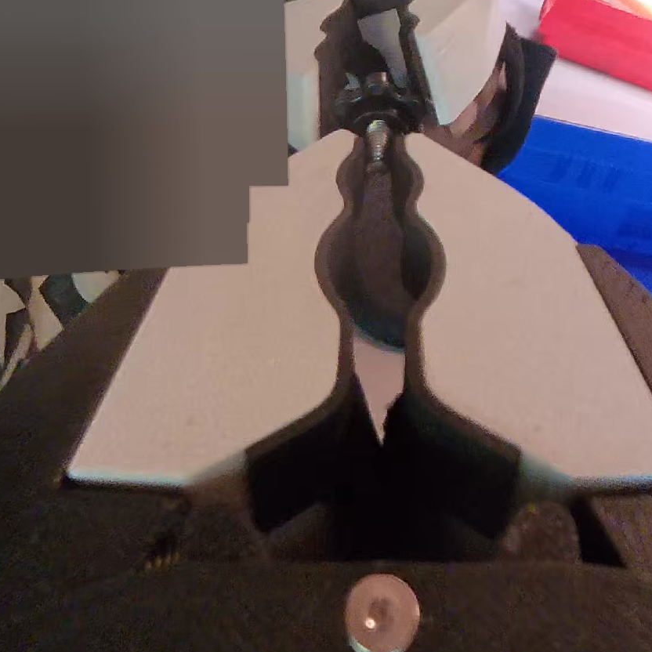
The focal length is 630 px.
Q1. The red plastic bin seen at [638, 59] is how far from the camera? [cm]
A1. Approx. 83.7 centimetres

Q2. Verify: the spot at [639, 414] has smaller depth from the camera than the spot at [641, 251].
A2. Yes

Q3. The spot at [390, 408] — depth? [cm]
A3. Approx. 37.4 centimetres

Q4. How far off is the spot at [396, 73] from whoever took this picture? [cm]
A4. Approx. 21.3 centimetres

